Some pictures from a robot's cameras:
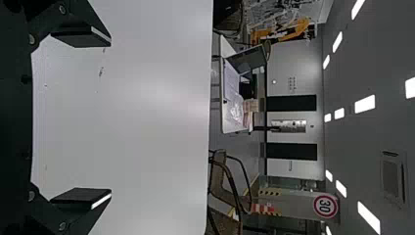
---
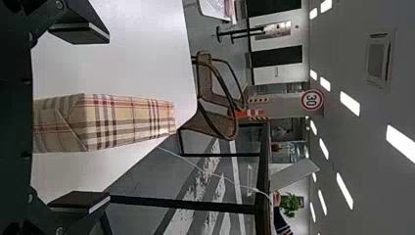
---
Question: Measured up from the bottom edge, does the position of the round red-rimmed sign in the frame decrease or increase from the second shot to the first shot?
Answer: decrease

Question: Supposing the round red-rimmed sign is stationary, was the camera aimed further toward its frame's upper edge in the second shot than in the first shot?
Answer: no

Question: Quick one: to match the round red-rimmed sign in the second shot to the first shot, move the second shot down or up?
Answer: down

